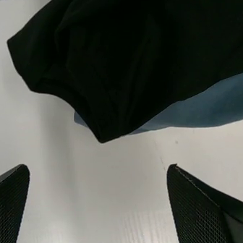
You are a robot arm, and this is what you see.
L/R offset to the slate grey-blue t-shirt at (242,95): Right: 0.096 m
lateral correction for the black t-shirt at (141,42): Right
